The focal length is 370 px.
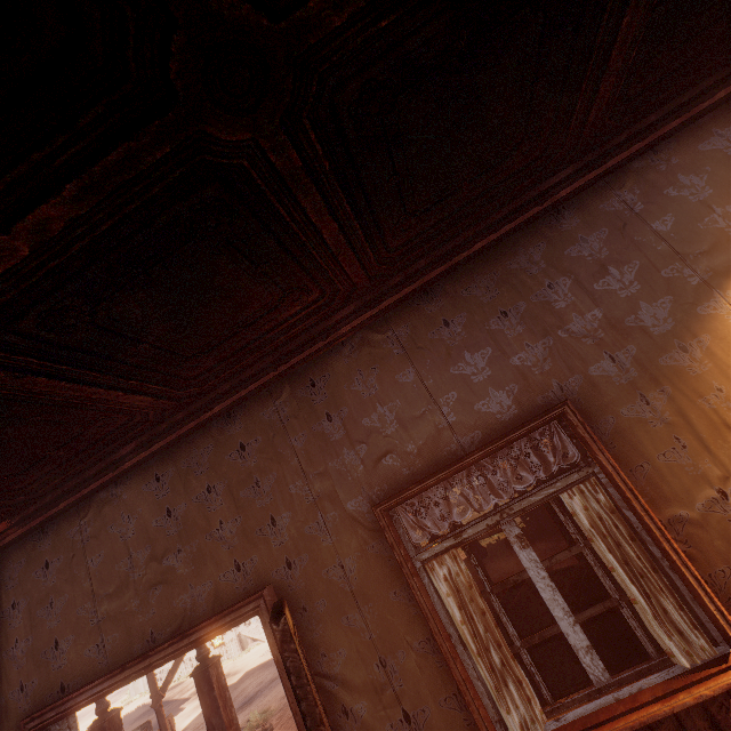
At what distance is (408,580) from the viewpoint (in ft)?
8.16

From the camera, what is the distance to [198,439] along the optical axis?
328 cm

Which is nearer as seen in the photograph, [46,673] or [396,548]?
[396,548]

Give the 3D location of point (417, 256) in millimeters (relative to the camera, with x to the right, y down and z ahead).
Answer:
(416, -873, 2924)

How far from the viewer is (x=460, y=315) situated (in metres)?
2.90

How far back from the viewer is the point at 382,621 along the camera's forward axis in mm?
2551

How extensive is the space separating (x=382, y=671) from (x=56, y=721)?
274 centimetres

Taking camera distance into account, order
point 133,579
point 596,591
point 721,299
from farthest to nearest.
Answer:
point 133,579 → point 596,591 → point 721,299

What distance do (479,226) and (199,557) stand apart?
11.6 ft

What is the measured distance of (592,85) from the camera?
7.21 feet

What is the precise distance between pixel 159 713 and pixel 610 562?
1012cm

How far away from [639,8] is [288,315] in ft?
8.63

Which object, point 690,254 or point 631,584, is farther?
point 690,254

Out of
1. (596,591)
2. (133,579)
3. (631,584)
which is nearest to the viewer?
(631,584)

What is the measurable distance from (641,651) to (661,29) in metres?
3.77

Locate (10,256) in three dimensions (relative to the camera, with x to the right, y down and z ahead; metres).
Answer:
(-1.43, -0.44, 1.47)

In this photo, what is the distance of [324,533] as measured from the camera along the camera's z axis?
110 inches

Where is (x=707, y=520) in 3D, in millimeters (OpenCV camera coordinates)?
(2064, 934, 2205)

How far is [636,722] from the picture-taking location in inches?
78.2

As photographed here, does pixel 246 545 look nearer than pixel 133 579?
Yes

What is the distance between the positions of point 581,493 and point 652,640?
3.90 ft

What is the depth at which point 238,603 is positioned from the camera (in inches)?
108

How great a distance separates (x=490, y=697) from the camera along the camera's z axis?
2.28 metres
